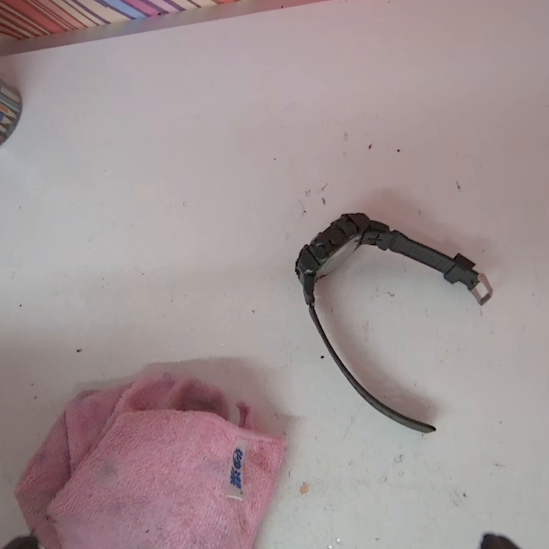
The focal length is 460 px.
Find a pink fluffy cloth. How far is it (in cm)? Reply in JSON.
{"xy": [143, 491], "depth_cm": 28.5}
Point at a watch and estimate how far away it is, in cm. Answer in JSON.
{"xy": [351, 231], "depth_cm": 30.2}
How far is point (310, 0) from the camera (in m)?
0.42
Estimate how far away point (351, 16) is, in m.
0.40
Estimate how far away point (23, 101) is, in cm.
45.7
